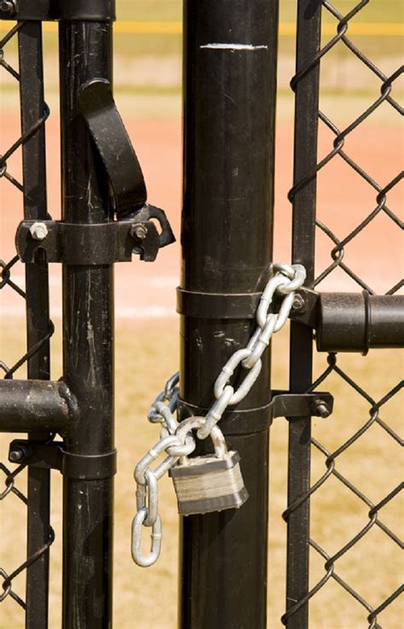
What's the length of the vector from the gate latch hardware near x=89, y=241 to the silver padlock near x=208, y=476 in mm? About 200 mm.
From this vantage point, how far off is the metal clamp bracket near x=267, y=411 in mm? About 1153 mm.
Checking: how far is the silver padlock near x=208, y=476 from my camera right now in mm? About 1105 mm.
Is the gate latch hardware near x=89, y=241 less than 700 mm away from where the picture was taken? No.
